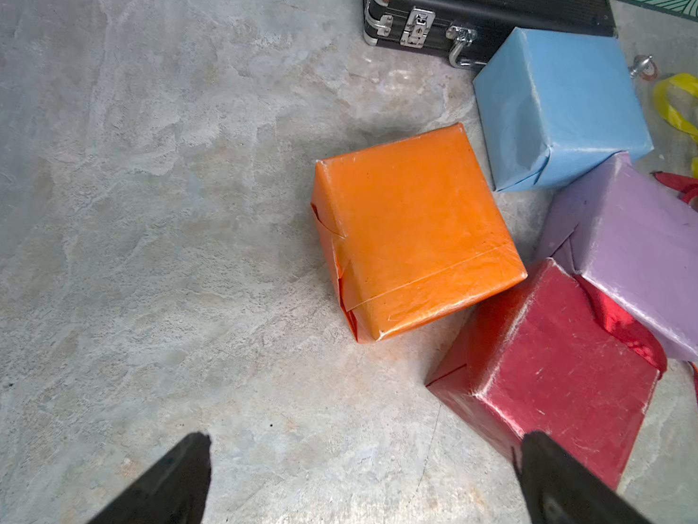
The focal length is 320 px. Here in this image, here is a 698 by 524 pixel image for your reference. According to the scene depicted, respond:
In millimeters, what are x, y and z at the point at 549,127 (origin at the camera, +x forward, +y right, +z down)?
(284, 185, -116)

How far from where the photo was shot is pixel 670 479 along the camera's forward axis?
30.8 centimetres

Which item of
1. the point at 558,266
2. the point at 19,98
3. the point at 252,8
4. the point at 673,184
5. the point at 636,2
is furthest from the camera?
the point at 636,2

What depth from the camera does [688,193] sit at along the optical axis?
399 millimetres

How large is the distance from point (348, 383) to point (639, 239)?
28.7cm

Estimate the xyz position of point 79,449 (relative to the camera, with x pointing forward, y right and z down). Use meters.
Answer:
(0.239, -0.195, 0.127)

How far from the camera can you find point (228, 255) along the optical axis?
287 millimetres

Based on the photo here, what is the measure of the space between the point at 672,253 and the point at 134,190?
1.583 feet

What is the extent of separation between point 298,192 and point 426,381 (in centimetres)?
20.6

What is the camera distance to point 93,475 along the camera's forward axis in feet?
0.777

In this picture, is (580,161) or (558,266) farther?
(580,161)

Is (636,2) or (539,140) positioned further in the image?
(636,2)

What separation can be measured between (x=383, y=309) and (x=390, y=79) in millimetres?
268

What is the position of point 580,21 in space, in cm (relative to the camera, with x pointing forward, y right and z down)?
(34.3, 25.9, -25.1)

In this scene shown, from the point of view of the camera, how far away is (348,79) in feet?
1.156

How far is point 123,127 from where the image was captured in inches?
11.70

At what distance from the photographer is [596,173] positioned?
0.998ft

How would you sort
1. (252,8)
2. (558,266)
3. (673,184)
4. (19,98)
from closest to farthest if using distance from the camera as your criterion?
(558,266)
(19,98)
(252,8)
(673,184)

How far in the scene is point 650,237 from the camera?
27.4cm

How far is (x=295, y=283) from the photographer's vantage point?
0.291 metres

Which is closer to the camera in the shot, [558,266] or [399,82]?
[558,266]

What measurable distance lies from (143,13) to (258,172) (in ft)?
0.634

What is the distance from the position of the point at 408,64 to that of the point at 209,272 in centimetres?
30.8
